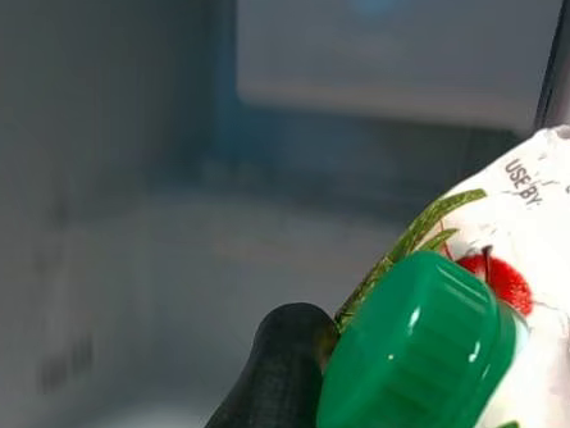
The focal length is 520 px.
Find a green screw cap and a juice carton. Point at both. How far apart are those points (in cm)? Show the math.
Green screw cap: at (416, 364), depth ≈ 6.0 cm
Juice carton: at (537, 408), depth ≈ 6.1 cm
Difference in the image plane ≈ 1.5 cm
Depth difference = 6.1 - 6.0 = 0.1 cm
Total distance = √(difference in the image plane² + depth difference²) = √(1.5² + 0.1²) = 1.5 cm
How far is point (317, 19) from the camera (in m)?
0.29
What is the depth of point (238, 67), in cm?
31.6
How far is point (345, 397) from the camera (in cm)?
6.4
